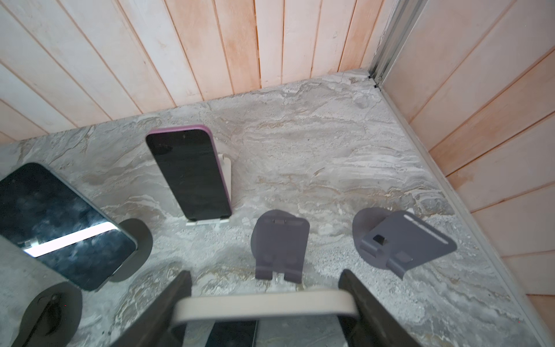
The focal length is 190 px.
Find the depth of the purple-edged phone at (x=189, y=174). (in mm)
238 mm.
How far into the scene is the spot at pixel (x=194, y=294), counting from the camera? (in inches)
10.6 in.
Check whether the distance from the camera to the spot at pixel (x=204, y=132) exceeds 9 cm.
Yes.
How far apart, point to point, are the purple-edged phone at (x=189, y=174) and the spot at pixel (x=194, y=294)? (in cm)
16.0 cm.
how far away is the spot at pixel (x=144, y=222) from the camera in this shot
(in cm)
31.9 cm.
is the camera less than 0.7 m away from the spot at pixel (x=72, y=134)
Yes.
